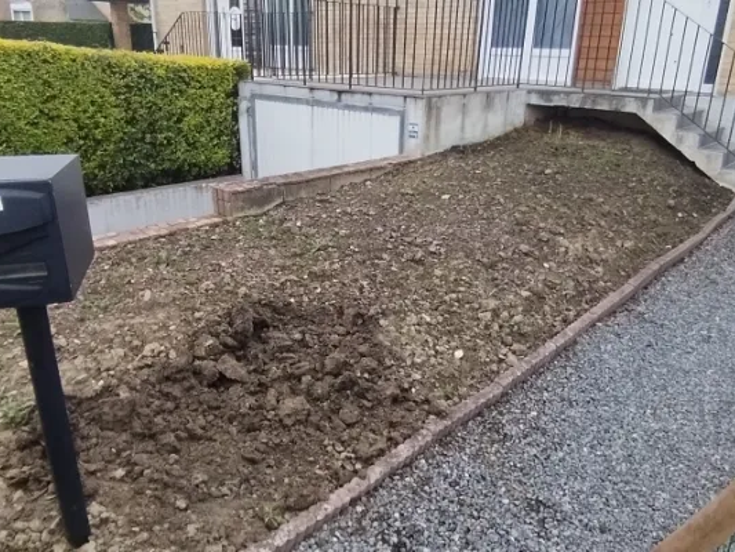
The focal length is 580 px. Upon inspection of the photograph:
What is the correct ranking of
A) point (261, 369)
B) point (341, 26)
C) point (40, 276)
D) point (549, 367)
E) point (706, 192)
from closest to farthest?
point (40, 276)
point (261, 369)
point (549, 367)
point (706, 192)
point (341, 26)

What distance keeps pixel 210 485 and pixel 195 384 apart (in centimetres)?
59

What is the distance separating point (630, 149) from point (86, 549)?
7028mm

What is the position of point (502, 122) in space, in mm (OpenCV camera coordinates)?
(1757, -1996, 7513)

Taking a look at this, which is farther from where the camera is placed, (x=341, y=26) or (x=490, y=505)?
(x=341, y=26)

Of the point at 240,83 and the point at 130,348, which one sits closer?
the point at 130,348

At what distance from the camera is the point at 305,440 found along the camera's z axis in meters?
2.75

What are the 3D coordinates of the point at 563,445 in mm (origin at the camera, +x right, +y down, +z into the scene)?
(1000, 863, 2948)

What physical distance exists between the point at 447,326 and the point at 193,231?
221cm

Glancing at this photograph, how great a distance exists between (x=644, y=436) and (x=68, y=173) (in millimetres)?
2932

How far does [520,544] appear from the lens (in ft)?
7.76

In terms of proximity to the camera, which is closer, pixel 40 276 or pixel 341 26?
pixel 40 276

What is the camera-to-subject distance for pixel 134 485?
7.84ft

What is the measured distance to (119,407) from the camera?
2670mm

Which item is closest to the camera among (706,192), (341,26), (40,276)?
(40,276)

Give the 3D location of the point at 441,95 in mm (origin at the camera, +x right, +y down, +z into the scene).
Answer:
(833, -2010, 6472)

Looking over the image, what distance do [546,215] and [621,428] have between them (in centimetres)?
253

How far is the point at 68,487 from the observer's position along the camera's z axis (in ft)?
6.71

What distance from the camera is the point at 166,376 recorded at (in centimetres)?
290

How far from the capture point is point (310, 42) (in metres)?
10.8

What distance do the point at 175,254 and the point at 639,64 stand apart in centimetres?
739

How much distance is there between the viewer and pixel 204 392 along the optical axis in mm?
2878

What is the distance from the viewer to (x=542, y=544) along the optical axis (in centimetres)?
237
